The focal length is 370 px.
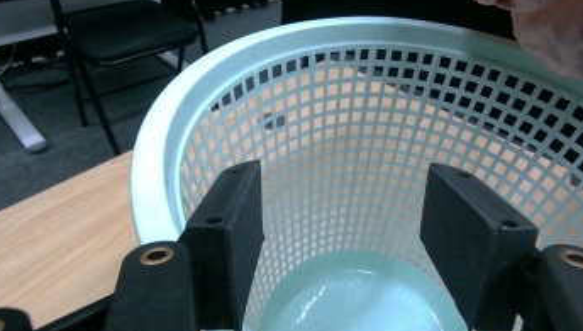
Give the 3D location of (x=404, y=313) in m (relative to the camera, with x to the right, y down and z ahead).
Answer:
(0.085, 0.111, 0.267)

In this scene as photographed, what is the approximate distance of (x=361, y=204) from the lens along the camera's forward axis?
11.06 inches

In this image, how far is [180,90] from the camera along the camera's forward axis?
0.175m

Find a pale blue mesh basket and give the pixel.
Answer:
[205, 70]

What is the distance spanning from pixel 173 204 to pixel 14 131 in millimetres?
1685

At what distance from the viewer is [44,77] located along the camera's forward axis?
1.773 metres

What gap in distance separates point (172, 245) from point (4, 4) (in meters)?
1.867

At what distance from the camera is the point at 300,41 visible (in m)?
0.228

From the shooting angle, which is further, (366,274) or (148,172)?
(366,274)

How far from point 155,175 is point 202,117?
0.067m

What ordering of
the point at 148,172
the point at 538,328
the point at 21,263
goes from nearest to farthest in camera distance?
the point at 538,328 → the point at 148,172 → the point at 21,263

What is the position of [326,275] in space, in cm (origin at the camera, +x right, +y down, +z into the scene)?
(2.8, 8.7, 28.5)

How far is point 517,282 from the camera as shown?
70 mm

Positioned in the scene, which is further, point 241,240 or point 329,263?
point 329,263

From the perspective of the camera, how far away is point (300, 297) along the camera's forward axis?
27.3 centimetres

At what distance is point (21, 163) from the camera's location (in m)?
1.360

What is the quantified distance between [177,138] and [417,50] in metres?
0.167

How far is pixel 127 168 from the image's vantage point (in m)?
0.506
